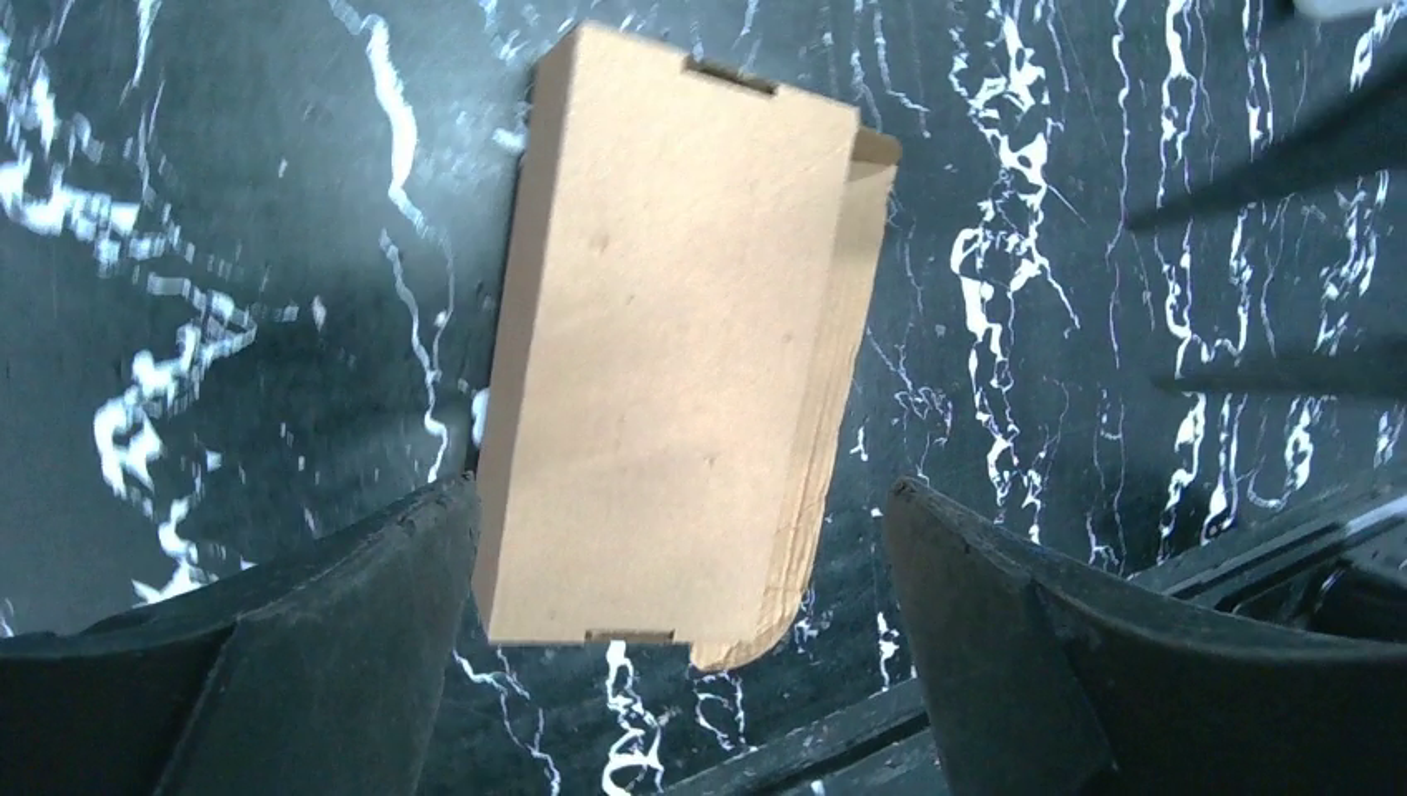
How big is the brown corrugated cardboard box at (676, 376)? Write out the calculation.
True size ~ 17.7 cm
Endpoints: (636, 639), (724, 70)
Size in the image = sqrt((724 - 636)**2 + (639 - 70)**2) = 576 px
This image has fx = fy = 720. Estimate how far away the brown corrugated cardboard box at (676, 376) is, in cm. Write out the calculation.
Distance from the camera = focal length * true size / size in the image = 720 * 17.7 / 576 = 22.1 cm
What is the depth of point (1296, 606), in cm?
47.6
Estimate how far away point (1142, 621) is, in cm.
7.4
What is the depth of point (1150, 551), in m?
0.413
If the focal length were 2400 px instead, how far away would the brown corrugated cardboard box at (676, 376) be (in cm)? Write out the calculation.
Distance from the camera = focal length * true size / size in the image = 2400 * 17.7 / 576 = 73.8 cm
